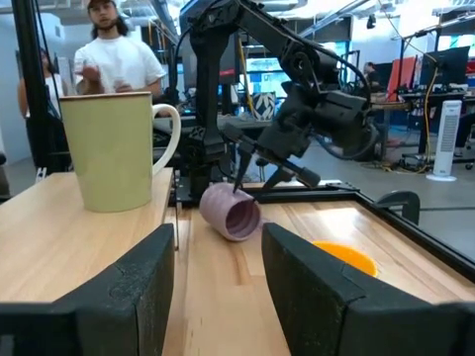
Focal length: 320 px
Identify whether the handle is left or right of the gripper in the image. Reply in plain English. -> Left, that's it.
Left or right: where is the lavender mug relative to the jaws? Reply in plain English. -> Right, no doubt.
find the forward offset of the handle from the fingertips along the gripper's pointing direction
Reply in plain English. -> 28.4 cm from the fingertips.
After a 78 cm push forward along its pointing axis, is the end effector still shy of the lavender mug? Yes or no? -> no
